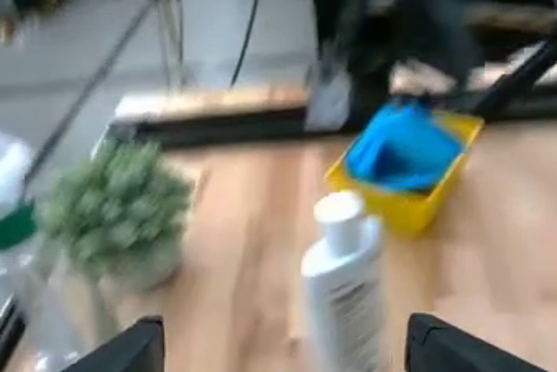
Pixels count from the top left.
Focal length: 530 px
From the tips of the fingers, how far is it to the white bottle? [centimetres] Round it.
23 cm from the fingertips.

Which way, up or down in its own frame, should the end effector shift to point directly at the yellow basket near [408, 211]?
Move the gripper down.

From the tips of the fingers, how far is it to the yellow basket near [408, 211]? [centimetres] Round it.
45 cm from the fingertips.

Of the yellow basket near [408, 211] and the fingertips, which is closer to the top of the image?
The yellow basket near [408, 211] is closer to the top edge than the fingertips.

